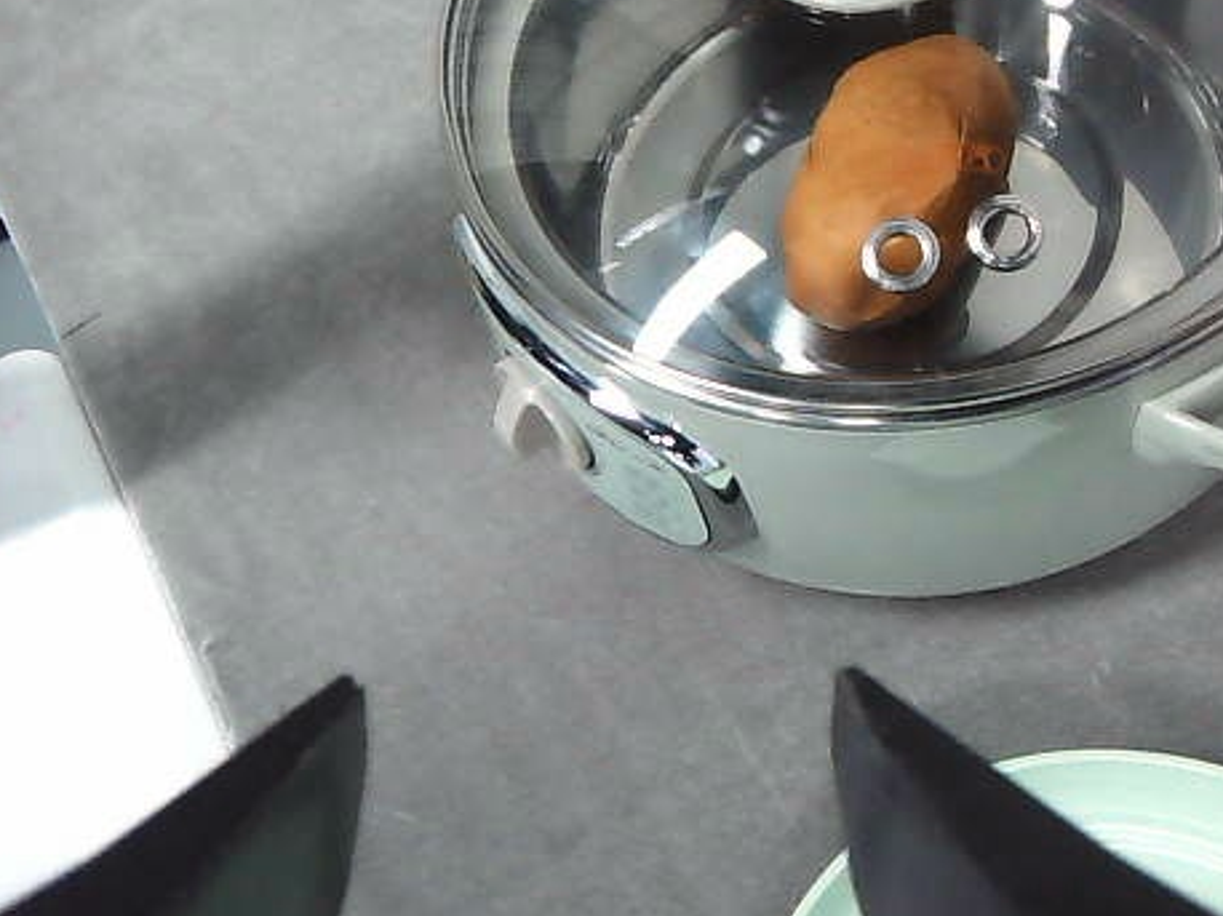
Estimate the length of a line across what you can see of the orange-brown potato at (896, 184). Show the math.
Actual span ≈ 9.0 cm
Opposite edges: (827, 323), (968, 41)
Apparent span = √((968 − 827)² + (323 − 41)²) = 315 px
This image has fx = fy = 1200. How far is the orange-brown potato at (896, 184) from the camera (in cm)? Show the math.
Depth = focal length × actual span / apparent span = 1200 × 9.0 / 315 = 34.3 cm
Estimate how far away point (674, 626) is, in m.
0.393
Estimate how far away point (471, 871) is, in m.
0.374
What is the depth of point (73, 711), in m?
0.431
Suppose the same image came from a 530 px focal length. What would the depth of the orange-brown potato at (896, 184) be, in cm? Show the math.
Depth = focal length × actual span / apparent span = 530 × 9.0 / 315 = 15.1 cm
